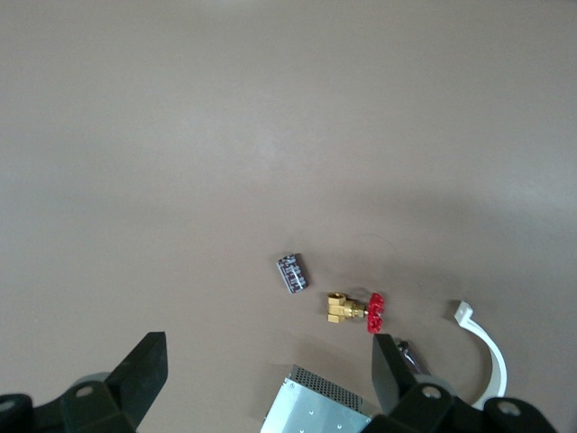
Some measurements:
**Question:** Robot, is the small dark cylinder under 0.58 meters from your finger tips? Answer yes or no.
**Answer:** Yes.

